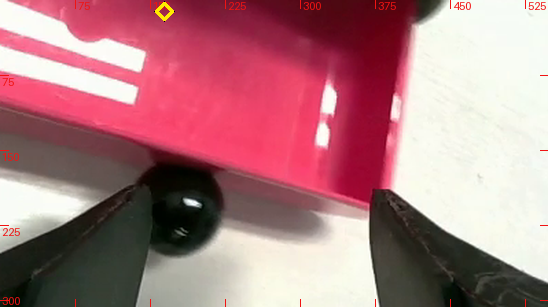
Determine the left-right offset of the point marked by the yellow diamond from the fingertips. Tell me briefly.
3.7cm to the left to line up with the point marked by the yellow diamond.
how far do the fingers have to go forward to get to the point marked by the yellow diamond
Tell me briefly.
Something like 8.2cm.
